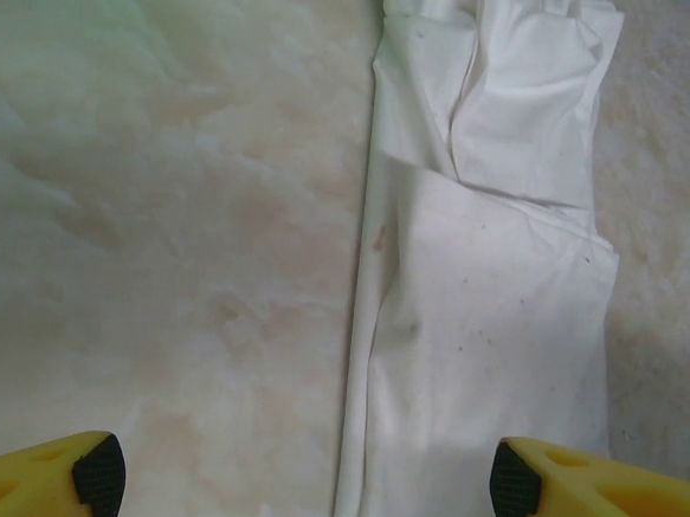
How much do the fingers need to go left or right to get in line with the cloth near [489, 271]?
0.107 metres right, more or less.
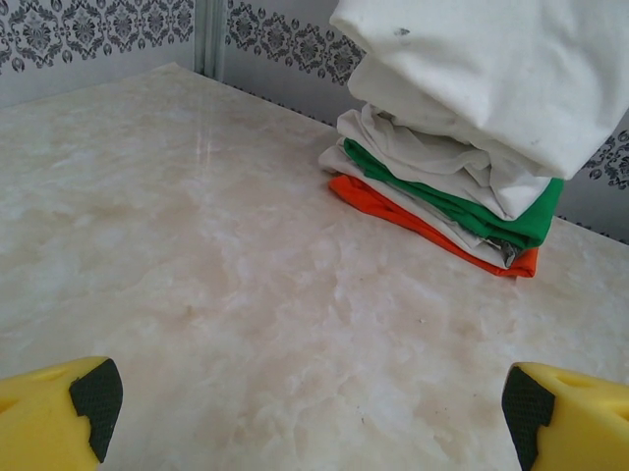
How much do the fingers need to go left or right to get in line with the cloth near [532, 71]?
0.152 metres right, more or less.
